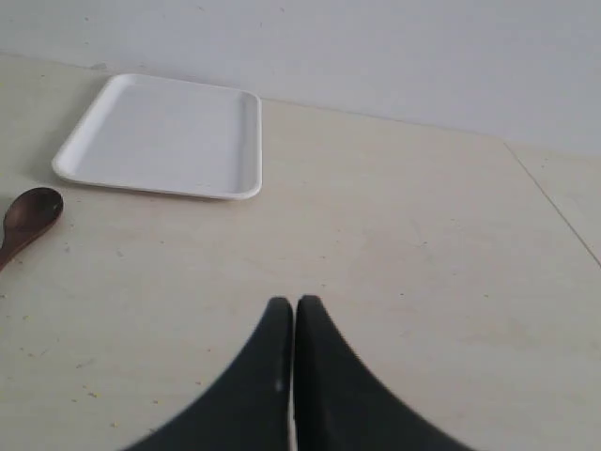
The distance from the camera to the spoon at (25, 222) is 14.5in.
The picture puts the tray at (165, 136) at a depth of 20.8in.
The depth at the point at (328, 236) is 17.2in.
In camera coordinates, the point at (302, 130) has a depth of 24.1in.
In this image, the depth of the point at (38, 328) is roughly 12.0in.
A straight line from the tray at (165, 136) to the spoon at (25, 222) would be 7.7in long.
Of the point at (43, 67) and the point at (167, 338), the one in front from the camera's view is the point at (167, 338).
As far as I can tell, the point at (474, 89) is 25.9in from the camera.
